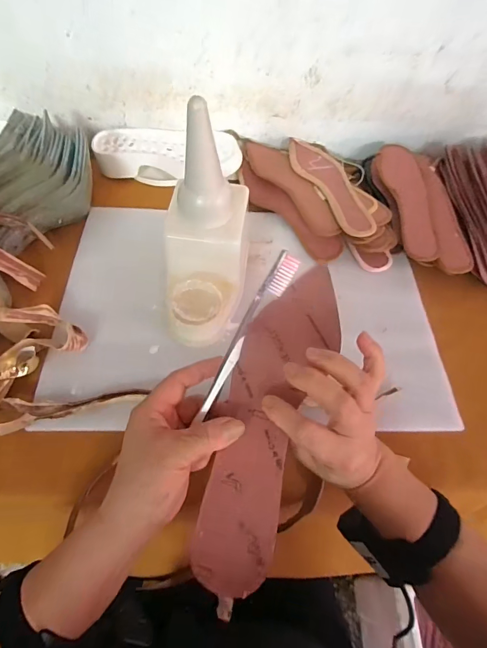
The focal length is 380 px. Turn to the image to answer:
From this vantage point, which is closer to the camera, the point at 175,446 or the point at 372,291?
the point at 175,446

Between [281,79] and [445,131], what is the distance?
316 mm

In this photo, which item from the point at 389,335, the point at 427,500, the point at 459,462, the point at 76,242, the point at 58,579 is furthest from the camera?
the point at 76,242

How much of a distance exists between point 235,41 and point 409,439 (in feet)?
2.023

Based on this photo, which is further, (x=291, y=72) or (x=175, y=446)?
(x=291, y=72)

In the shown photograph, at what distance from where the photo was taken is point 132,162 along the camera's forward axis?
654 mm

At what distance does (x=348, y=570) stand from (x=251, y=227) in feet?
1.627

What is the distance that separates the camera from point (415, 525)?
296mm

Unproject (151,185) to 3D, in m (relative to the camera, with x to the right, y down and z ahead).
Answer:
(-0.173, -0.259, 0.707)

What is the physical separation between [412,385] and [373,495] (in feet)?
0.742

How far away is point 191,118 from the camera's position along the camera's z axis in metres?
0.368

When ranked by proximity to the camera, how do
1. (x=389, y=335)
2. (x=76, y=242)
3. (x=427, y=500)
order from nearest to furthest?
(x=427, y=500) → (x=389, y=335) → (x=76, y=242)

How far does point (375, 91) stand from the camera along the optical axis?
63.2 cm

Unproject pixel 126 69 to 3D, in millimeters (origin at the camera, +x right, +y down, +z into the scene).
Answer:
(-187, -408, 605)

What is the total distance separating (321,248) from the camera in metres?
0.583

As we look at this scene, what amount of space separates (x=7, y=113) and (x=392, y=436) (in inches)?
30.88

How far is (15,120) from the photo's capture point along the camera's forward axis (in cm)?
62.1

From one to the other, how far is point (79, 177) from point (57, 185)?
0.035 m

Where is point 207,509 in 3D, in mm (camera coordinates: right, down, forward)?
(-25, 129, 262)

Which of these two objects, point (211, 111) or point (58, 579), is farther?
point (211, 111)

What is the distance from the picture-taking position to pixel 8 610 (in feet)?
0.843

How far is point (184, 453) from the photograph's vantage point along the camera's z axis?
10.23 inches

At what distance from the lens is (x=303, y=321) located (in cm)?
32.7
